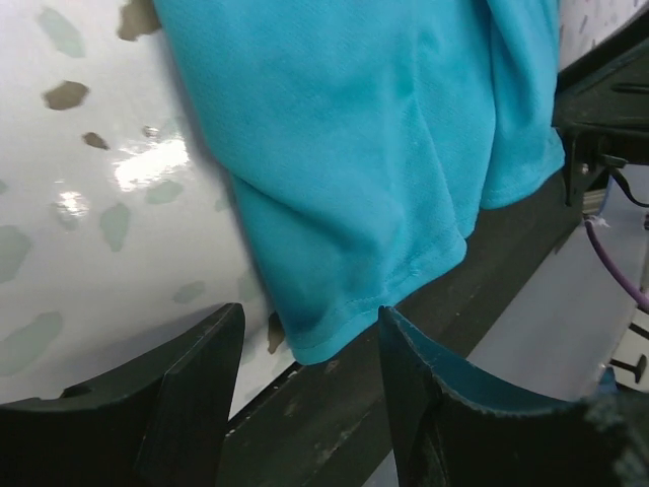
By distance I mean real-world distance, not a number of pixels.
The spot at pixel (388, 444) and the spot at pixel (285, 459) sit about 8.4 cm from each other.
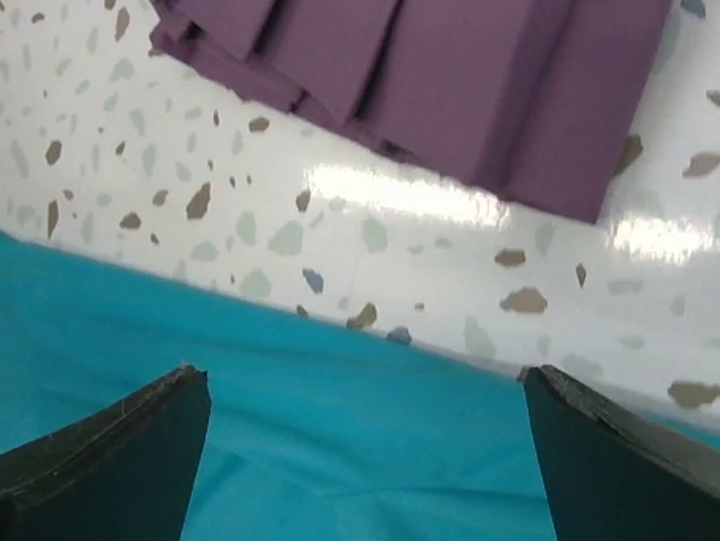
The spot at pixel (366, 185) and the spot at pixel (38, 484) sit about 25.1 cm from each other.
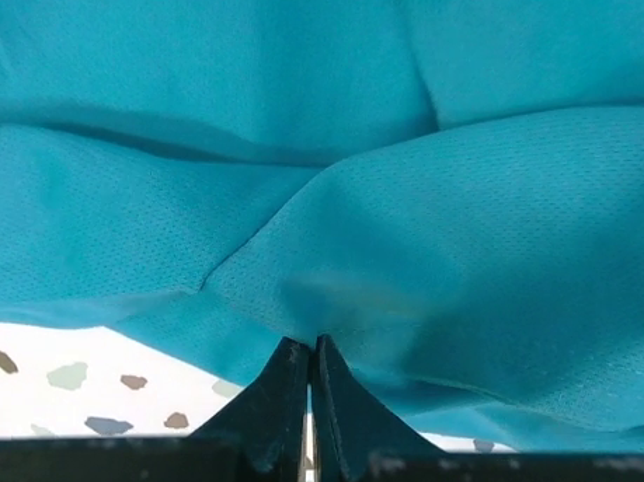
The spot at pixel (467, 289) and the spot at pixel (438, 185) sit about 2.8 cm from each other.
